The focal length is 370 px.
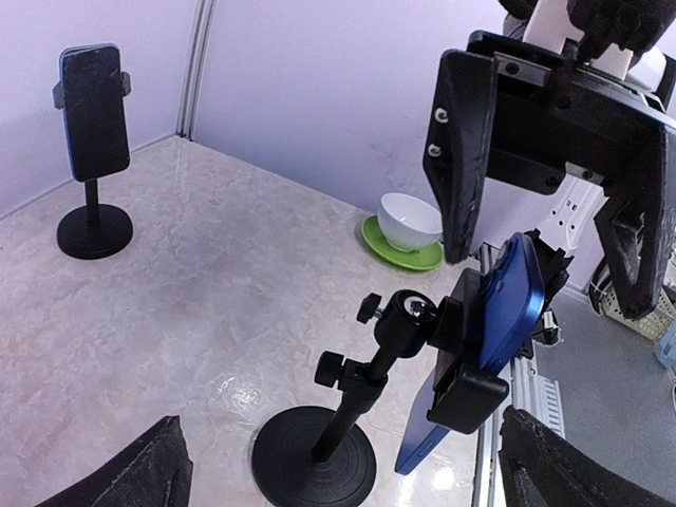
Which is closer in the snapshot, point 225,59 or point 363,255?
point 363,255

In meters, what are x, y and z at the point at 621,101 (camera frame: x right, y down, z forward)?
(0.114, -0.061, 0.111)

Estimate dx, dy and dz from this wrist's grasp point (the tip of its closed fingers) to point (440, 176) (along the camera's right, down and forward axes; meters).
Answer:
(0.038, -0.081, 0.045)

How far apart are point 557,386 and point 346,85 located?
641 mm

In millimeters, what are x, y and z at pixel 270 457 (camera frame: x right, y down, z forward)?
(-58, 174, 283)

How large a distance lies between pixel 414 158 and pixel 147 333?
1.877ft

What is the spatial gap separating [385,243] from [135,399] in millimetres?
439

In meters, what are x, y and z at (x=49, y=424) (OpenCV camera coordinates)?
(-0.256, 0.150, 0.235)

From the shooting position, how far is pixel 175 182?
60.0 centimetres

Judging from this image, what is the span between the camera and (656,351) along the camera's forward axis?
59.3 cm

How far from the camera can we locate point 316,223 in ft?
2.04

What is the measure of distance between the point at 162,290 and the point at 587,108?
434mm

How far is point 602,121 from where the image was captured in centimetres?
12.1

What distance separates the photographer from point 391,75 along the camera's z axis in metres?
0.64

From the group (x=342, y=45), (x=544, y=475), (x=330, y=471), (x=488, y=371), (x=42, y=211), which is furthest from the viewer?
(x=342, y=45)

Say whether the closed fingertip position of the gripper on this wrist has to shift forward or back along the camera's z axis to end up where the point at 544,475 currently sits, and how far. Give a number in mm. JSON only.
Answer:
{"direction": "back", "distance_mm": 27}

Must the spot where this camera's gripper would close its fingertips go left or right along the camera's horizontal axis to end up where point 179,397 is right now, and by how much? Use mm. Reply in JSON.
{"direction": "left", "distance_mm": 151}

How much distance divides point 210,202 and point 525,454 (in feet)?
1.92

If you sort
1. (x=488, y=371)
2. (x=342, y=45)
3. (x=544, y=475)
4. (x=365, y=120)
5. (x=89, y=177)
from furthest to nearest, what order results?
(x=365, y=120) → (x=342, y=45) → (x=89, y=177) → (x=488, y=371) → (x=544, y=475)

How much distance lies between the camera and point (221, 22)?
0.67 meters

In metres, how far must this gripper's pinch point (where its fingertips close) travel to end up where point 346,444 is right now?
0.25

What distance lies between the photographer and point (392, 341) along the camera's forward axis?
183mm

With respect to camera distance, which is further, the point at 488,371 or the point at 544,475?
the point at 488,371

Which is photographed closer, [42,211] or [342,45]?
[42,211]

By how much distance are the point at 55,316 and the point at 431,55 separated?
70.1cm

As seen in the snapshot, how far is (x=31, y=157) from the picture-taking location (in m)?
0.43

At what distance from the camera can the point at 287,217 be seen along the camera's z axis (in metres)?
0.61
